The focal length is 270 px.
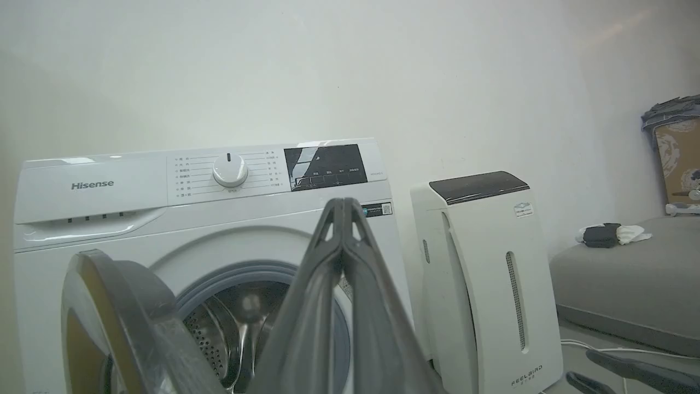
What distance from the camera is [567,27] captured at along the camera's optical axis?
1.45 metres

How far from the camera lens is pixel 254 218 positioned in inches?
17.59

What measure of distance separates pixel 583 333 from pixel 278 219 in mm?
1321

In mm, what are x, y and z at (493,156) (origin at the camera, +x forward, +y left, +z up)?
(1244, -689, 163)

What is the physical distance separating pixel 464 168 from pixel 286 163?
0.96 m

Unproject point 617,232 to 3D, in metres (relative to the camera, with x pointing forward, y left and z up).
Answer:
(1.044, -1.120, -0.169)

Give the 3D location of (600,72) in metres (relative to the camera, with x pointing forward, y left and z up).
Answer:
(1.497, -1.512, 0.711)

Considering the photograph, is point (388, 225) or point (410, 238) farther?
point (410, 238)

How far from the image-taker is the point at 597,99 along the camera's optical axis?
1.47m

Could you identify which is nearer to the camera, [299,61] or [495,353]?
[495,353]

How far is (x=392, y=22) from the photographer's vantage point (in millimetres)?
1168

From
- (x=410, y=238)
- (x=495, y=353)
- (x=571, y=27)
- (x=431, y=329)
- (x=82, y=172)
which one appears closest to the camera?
(x=82, y=172)

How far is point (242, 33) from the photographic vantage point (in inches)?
39.22

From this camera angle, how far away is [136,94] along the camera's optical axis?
34.02 inches

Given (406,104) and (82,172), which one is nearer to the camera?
(82,172)

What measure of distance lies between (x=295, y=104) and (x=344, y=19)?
446 millimetres

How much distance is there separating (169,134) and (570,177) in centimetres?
183.9

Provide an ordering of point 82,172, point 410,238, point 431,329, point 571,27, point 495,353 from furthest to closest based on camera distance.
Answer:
point 571,27
point 410,238
point 431,329
point 495,353
point 82,172

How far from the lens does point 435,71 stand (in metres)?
1.20

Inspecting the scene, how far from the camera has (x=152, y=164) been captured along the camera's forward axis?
0.42 meters

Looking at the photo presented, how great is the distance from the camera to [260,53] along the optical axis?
39.58 inches

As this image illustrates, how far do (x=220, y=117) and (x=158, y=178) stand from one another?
1.961 ft

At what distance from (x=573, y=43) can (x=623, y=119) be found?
571mm
